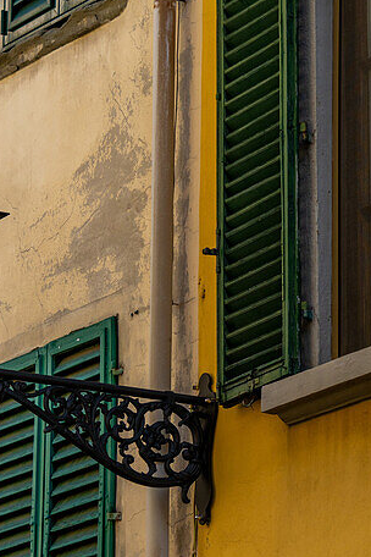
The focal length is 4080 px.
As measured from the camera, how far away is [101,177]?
1671cm

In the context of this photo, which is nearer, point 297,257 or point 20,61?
point 297,257

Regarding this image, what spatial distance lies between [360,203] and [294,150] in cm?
30

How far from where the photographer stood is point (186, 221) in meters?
15.7

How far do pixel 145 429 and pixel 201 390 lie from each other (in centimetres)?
57

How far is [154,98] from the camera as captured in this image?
52.6 feet

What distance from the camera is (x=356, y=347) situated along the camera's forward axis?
14.3 metres

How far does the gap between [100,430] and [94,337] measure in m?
0.42

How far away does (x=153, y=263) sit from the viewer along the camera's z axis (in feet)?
51.2

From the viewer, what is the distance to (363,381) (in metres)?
13.6

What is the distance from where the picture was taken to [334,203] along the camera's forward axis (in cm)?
1459

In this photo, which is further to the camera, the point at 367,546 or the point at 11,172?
the point at 11,172

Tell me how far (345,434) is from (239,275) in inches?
47.0

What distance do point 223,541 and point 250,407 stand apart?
0.49m

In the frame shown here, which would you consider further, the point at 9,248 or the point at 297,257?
the point at 9,248

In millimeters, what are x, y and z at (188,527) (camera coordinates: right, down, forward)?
(11, 914, 15037)

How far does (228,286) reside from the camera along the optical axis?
1491 cm

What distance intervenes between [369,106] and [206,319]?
1159 millimetres

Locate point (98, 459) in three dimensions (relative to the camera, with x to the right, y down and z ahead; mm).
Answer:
(-303, 628, 14160)

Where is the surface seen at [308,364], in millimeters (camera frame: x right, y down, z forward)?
(427, 300, 14223)

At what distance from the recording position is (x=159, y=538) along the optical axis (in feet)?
49.2
